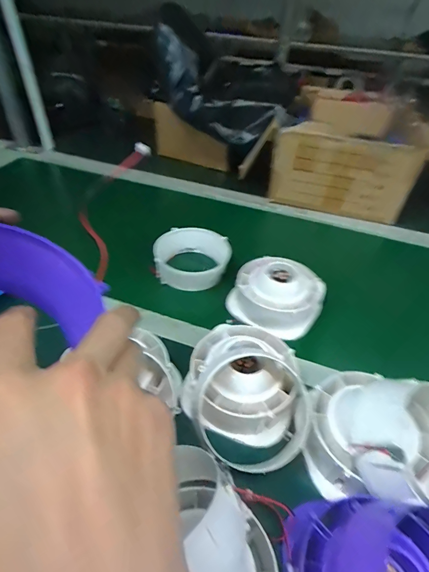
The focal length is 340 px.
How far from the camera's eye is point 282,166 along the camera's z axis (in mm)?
748

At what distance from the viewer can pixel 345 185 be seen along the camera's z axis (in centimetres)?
74.3

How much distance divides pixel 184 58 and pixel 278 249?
1.566ft

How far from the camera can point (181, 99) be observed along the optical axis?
2.552 ft

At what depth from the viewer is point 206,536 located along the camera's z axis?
240 mm

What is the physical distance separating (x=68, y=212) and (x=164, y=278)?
609 mm

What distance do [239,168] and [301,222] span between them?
19.9cm

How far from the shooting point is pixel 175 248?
62.0 cm

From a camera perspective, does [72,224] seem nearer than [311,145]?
No

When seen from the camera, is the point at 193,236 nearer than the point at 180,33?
Yes

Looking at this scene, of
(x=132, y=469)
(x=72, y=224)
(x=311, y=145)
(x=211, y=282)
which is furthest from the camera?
(x=72, y=224)

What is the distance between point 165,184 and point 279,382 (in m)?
0.66

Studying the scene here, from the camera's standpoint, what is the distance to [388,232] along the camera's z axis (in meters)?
0.75

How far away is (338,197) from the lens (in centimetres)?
76.6

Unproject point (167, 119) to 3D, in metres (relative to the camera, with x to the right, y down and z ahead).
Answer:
(-0.123, -0.435, 0.883)

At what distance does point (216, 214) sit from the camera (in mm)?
787

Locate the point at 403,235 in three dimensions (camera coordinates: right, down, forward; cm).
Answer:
(41.8, -11.1, 75.1)

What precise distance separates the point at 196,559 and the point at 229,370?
0.614 ft

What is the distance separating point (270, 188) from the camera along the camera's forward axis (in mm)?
810

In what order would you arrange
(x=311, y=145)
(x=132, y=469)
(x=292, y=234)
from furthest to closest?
(x=292, y=234) → (x=311, y=145) → (x=132, y=469)

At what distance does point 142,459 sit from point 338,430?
311mm

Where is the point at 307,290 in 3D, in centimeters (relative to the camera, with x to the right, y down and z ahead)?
(14.7, 0.7, 53.3)
